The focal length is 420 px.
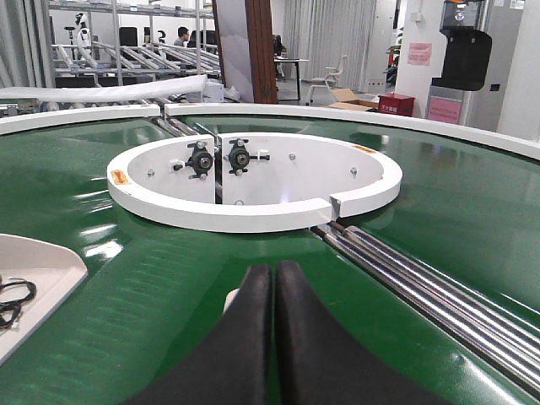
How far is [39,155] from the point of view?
1058 mm

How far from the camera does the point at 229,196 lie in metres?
1.23

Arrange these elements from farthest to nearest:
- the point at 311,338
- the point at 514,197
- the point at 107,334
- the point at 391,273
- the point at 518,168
the point at 518,168
the point at 514,197
the point at 391,273
the point at 107,334
the point at 311,338

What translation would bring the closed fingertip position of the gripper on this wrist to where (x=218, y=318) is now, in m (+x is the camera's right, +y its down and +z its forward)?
(-0.059, 0.121, 0.359)

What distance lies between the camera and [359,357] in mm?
72

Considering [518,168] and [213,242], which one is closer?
[213,242]

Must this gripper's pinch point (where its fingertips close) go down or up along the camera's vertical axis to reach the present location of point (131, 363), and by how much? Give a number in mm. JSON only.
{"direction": "down", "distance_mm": 142}

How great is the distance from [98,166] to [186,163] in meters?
0.23

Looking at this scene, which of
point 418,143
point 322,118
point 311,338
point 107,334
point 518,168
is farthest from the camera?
point 322,118

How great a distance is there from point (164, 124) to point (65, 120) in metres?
0.32

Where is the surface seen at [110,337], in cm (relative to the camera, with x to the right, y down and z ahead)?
(-16.9, 15.9, 44.4)

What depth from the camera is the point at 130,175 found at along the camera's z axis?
88.5 cm

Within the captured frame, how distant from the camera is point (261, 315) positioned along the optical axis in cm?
8.6

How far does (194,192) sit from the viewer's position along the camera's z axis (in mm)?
1153

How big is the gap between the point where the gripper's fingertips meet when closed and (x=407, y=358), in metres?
0.37

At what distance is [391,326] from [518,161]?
36.81 inches

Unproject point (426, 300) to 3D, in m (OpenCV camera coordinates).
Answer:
(0.197, 0.142, 0.525)

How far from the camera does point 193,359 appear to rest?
7.5cm

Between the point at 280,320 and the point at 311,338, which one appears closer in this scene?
the point at 311,338

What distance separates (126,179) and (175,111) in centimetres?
87.7

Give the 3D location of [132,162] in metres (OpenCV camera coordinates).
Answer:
(-0.303, -0.056, 0.925)

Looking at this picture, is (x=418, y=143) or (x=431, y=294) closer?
(x=431, y=294)

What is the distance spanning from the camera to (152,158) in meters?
1.02

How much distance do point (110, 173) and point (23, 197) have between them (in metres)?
0.17

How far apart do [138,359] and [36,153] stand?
84.5cm

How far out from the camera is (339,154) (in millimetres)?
1150

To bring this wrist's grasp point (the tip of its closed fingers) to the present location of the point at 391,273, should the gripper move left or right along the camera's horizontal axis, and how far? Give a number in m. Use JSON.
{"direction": "right", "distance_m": 0.170}
